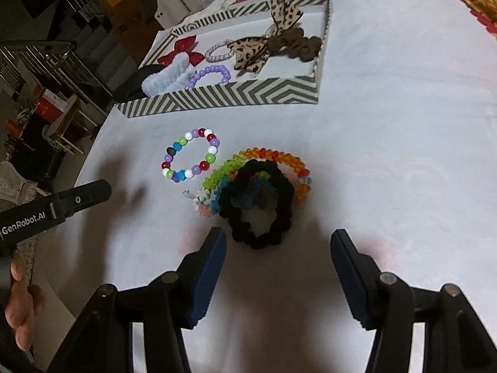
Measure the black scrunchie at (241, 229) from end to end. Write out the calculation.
Real size ~ 6.6 cm
Opposite edges: (251, 246), (259, 161)
Apparent size = sqrt((259 - 251)**2 + (246 - 161)**2) = 85 px
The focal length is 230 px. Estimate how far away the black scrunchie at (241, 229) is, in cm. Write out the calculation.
Distance = focal length * real size / apparent size = 230 * 6.6 / 85 = 17.9 cm
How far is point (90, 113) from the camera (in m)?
1.861
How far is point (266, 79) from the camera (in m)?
0.199
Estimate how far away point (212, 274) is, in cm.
9.1
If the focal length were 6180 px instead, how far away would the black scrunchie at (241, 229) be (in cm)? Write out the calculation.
Distance = focal length * real size / apparent size = 6180 * 6.6 / 85 = 479.9 cm
